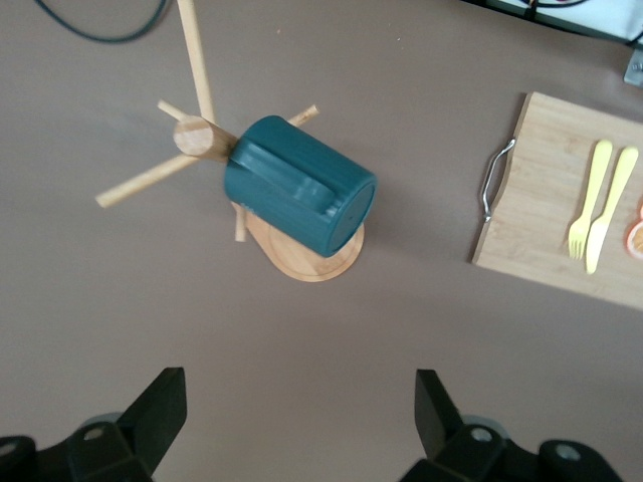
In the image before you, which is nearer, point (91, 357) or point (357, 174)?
point (357, 174)

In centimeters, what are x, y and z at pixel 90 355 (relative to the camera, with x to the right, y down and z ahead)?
(-33.7, 16.0, 55.7)

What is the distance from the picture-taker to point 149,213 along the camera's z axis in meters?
0.531

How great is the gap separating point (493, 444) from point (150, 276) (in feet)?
1.734

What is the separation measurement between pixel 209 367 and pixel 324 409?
0.181 m

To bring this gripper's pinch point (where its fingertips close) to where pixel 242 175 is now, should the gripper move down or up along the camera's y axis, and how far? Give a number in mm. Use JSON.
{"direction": "up", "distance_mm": 114}

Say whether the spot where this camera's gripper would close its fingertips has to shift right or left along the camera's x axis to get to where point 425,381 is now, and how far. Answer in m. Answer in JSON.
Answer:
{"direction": "right", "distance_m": 0.046}

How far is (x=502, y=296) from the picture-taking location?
0.563 metres

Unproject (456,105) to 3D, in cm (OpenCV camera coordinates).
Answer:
(17.7, -18.7, 52.1)

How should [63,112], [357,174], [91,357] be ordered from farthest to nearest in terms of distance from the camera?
[91,357]
[63,112]
[357,174]

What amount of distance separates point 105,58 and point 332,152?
0.394 meters

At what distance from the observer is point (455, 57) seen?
51.1 centimetres

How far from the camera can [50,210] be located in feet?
1.724

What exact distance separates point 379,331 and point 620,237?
0.360 meters

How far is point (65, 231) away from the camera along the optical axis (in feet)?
1.741

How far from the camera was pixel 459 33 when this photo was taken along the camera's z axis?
507 millimetres

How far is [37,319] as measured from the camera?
21.52 inches

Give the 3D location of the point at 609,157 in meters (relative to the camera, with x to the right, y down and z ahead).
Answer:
(0.380, -0.118, 0.515)

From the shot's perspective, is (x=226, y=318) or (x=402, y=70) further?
(x=226, y=318)

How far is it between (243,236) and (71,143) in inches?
12.15

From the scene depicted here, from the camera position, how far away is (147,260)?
21.26 inches

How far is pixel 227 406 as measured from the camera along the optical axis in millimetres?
575

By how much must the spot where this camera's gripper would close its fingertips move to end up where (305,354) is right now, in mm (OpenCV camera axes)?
(-17, 97, 403)

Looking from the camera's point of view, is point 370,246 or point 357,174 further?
point 370,246

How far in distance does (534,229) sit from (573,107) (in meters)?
0.166

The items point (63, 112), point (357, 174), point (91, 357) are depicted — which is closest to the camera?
point (357, 174)

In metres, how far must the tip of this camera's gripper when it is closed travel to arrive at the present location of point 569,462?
0.100
